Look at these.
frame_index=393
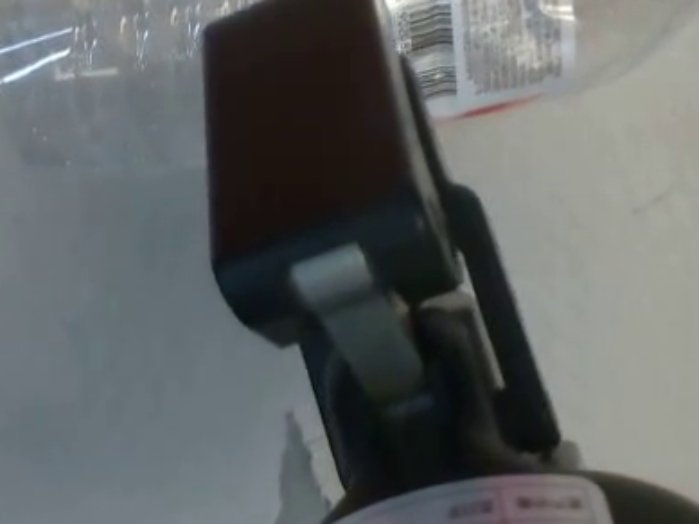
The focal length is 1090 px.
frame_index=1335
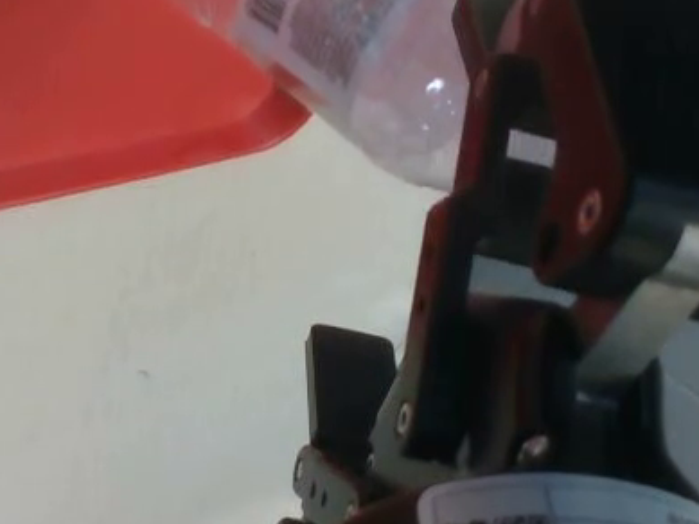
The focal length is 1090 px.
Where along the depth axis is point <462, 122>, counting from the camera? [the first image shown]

Measured from the camera, point <462, 122> is 37.8 cm away.

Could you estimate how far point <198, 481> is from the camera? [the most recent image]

The distance between the lens and point <198, 481> is 72.2 cm.

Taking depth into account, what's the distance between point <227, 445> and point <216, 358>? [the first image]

distance from point <227, 445> to point <216, 358> is roughly 5.6 cm

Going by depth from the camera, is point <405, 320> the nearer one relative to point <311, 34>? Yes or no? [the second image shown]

no

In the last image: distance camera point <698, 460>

In camera coordinates, point <698, 460> has a depth of 142.0 cm.

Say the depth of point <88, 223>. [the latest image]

As far as I can tell, point <88, 223> is 48.6 cm from the camera.

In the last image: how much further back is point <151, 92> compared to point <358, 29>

With point <358, 29> set to zero depth, point <151, 92> sits at 17.8 cm.

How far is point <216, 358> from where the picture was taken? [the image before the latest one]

The distance from the camera to point <216, 358> is 43.9 cm.

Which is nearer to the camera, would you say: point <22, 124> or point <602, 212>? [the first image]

Weighing point <22, 124> against point <602, 212> for camera distance, the nearer is point <22, 124>.

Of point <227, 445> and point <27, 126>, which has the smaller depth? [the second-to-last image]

Measured from the camera, the closer of point <227, 445> and point <27, 126> is point <27, 126>.

